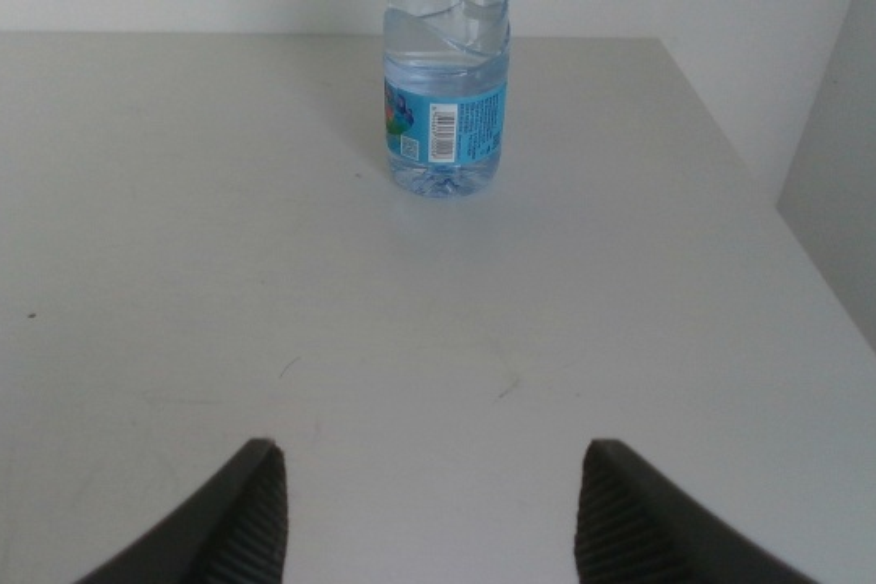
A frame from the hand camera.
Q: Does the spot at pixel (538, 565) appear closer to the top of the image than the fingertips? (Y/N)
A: N
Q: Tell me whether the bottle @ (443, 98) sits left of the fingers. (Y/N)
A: N
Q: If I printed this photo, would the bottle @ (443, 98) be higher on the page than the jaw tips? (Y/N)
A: Y
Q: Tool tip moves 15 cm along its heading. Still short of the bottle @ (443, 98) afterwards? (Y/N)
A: Y
